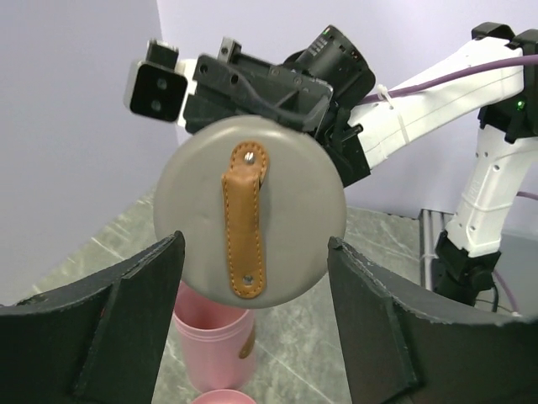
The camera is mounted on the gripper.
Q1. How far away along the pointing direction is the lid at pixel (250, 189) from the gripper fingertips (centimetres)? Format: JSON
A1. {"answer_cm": 2.3}

